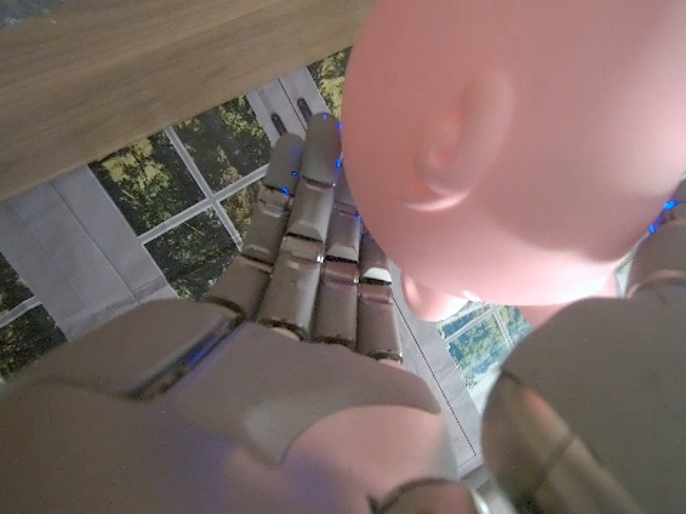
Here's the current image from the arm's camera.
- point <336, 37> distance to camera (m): 0.47
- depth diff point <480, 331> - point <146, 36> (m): 0.27
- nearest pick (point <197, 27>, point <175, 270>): point <197, 27>
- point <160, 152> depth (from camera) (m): 0.51
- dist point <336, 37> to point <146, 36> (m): 0.25
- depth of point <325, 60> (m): 0.51
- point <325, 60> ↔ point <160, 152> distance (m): 0.27
